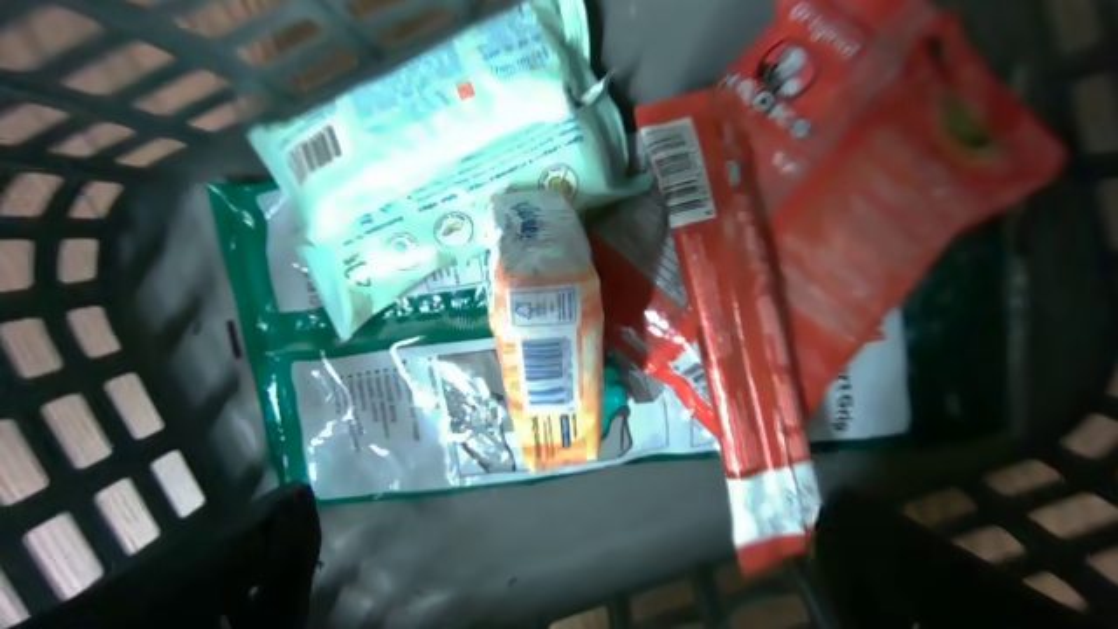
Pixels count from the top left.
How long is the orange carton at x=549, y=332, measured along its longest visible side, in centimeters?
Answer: 8.7 cm.
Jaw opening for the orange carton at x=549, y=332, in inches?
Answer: 1.1 in.
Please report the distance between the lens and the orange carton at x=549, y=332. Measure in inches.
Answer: 5.7 in.
